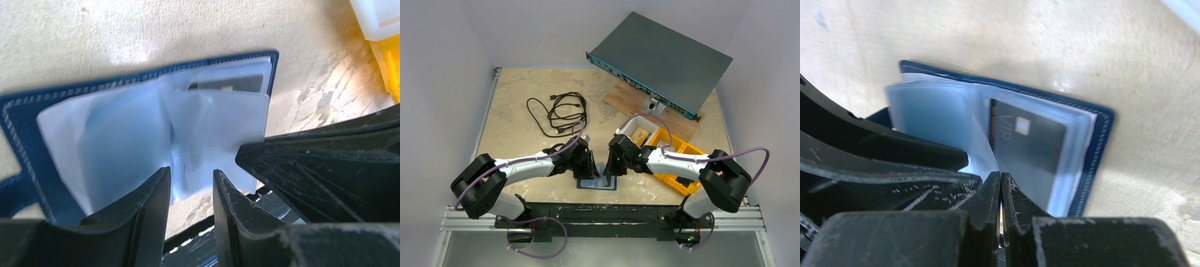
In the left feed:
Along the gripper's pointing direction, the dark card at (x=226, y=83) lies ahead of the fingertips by 4.6 centimeters.
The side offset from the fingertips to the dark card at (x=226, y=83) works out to 2.2 centimeters to the right.
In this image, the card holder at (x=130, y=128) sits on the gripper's left.
